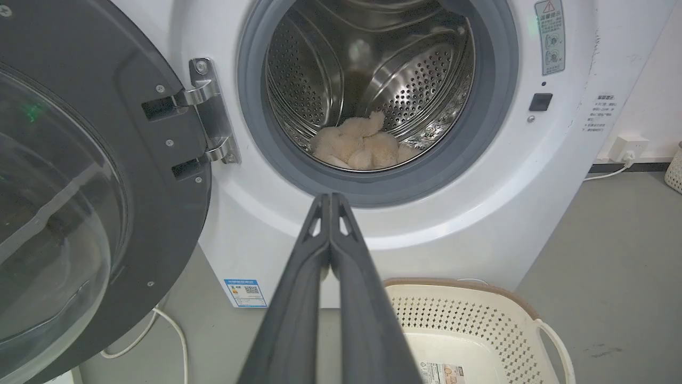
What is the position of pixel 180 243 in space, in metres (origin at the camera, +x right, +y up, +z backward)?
(-0.216, -0.058, -0.357)

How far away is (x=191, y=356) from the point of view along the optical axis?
567mm

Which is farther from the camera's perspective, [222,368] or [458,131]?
[222,368]

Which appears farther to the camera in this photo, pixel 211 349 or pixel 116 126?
pixel 211 349

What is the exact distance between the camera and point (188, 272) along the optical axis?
73.1 centimetres

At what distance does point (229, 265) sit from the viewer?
52.6cm

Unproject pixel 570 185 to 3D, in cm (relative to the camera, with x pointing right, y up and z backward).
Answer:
(34.4, 2.3, -37.2)

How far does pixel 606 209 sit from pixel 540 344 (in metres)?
0.70

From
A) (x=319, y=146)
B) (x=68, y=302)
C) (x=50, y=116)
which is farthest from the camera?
(x=319, y=146)

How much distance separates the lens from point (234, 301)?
61.0 centimetres

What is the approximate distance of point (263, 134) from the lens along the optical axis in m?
0.37

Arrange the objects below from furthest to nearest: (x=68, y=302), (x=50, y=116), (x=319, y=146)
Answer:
(x=319, y=146) → (x=68, y=302) → (x=50, y=116)

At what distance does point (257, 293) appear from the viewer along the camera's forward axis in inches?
22.80

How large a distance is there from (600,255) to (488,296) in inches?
19.04

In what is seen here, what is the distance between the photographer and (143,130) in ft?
0.91

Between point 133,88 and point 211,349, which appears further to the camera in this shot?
point 211,349

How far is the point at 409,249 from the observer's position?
18.21 inches

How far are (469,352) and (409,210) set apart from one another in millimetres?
356

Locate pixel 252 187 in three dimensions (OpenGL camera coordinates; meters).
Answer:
(-0.138, 0.023, -0.426)

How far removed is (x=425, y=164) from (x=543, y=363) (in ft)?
1.25

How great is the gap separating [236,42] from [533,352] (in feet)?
2.13

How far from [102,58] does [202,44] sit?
10.7 cm

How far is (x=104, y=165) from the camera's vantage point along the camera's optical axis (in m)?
0.27
